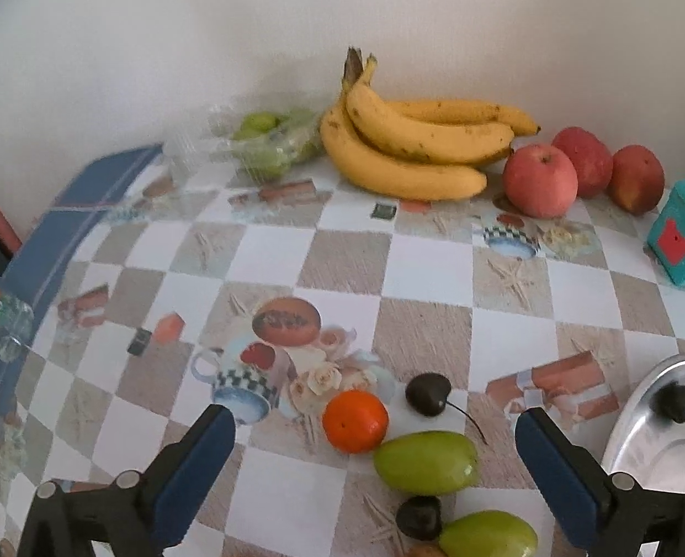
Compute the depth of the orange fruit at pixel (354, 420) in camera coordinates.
approximately 16.8 centimetres
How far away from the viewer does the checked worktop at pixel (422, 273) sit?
approximately 25.3 centimetres
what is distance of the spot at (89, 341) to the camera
approximately 25.8 centimetres
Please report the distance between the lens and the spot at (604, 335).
approximately 20.0 centimetres
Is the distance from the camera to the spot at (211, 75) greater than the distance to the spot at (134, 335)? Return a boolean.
true
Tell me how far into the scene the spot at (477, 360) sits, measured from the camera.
approximately 20.6 centimetres
